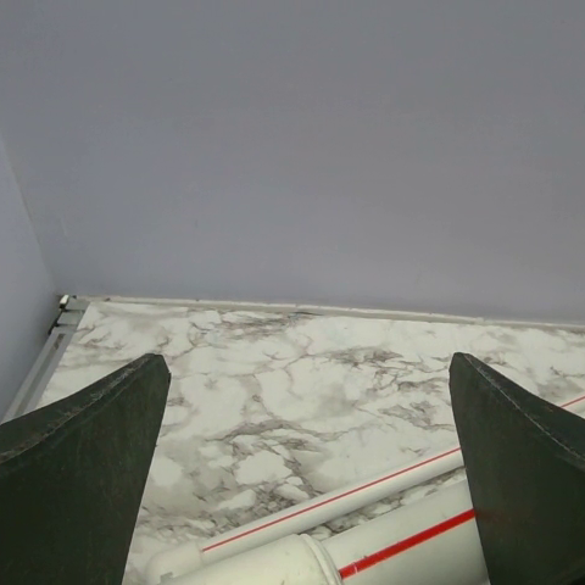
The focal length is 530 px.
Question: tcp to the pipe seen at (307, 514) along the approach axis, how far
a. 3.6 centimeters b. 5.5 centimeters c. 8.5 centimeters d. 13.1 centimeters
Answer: c.

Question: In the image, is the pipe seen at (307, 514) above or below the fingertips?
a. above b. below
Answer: b.

